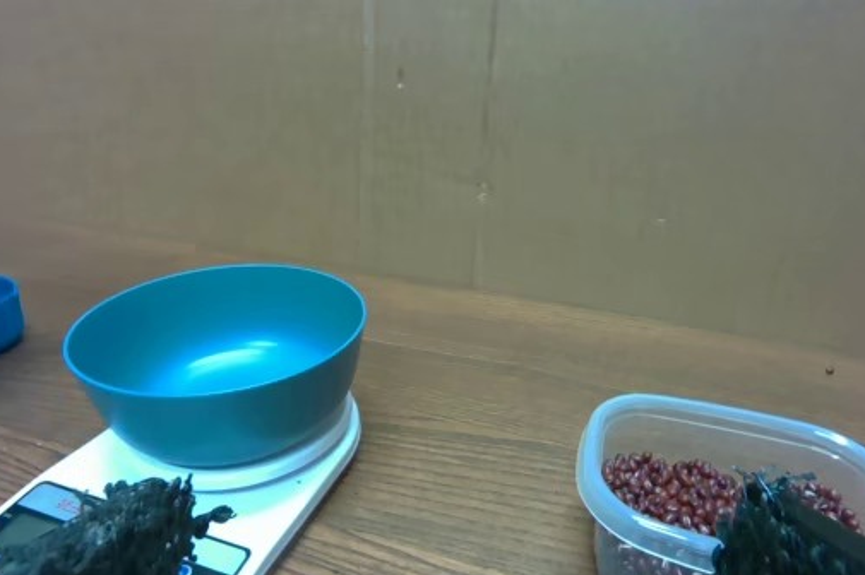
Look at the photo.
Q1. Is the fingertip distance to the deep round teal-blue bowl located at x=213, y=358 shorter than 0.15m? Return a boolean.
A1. false

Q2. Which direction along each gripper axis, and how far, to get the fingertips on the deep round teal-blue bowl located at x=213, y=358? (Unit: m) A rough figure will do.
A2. left: 0.18, down: 0.13 and forward: 0.28

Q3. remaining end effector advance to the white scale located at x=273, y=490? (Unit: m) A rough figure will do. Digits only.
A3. 0.17

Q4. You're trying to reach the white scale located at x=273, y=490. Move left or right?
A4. left

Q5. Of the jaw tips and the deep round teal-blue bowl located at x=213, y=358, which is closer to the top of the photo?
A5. the deep round teal-blue bowl located at x=213, y=358

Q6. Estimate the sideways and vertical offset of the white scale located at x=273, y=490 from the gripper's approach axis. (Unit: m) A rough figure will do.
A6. left: 0.11 and down: 0.16

